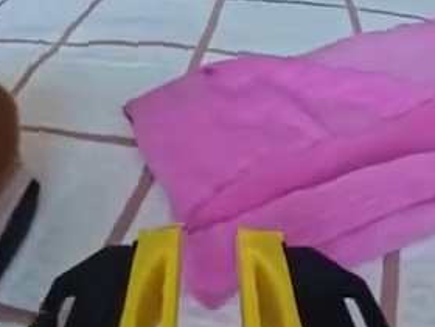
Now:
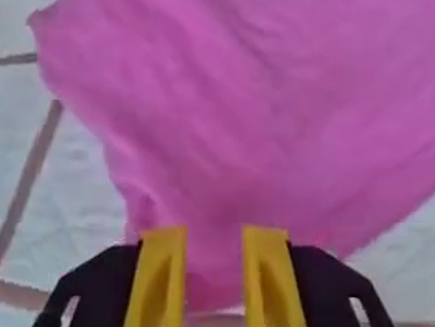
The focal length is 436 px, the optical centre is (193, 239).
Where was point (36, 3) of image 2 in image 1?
[120, 95]
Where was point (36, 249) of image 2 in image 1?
hidden
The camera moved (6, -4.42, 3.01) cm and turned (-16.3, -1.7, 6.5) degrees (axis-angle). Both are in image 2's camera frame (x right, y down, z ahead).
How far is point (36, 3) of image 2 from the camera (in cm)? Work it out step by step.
Match in image 1: (120, 95)
Lens distortion: too large to triangulate
Depth by eye ≈ 36.9 cm
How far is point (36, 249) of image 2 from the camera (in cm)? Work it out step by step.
Match in image 1: hidden, so can't triangulate
Depth by eye ≈ 26.9 cm
